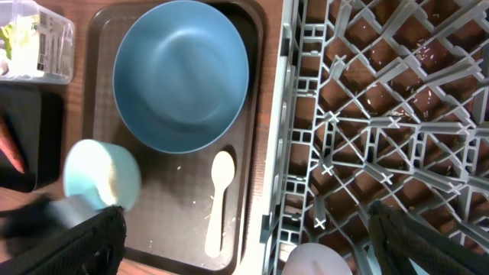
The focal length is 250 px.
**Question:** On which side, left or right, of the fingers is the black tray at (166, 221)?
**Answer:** Left

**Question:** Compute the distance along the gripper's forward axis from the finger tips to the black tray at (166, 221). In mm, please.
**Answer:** Roughly 228 millimetres

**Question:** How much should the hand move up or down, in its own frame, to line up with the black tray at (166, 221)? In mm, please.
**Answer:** 216 millimetres down

